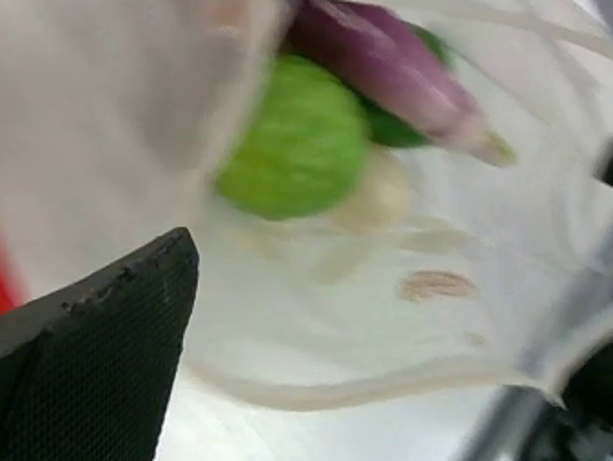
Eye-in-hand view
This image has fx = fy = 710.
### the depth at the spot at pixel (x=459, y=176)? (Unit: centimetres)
47.9 centimetres

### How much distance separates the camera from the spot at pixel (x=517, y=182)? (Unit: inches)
20.1 inches

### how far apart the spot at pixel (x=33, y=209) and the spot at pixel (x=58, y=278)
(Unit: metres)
0.032 metres

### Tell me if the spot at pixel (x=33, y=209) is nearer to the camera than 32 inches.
yep

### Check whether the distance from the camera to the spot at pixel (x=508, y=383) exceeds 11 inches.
yep

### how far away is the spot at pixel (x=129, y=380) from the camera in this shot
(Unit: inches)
4.9 inches

